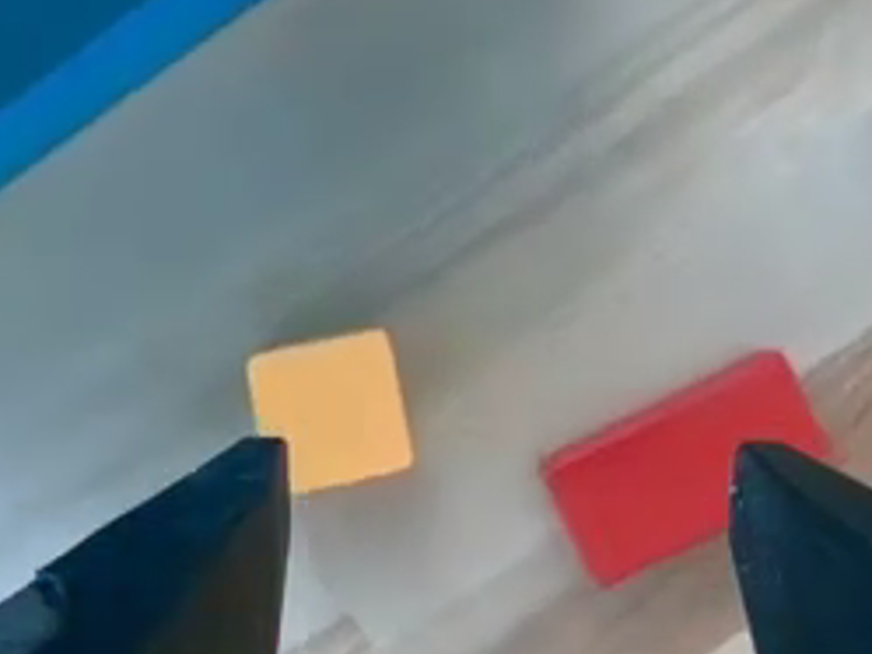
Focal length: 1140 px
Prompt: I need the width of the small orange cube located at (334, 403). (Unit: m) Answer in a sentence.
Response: The width across the small orange cube located at (334, 403) works out to 0.030 m.

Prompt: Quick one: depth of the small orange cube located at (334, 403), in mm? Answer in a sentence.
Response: The estimated depth of the small orange cube located at (334, 403) from the camera is 231 mm.

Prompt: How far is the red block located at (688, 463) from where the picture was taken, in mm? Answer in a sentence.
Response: The camera is separated from the red block located at (688, 463) by 251 mm.

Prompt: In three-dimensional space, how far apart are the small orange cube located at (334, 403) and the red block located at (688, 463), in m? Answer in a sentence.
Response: A straight line from the small orange cube located at (334, 403) to the red block located at (688, 463) would be 0.081 m long.

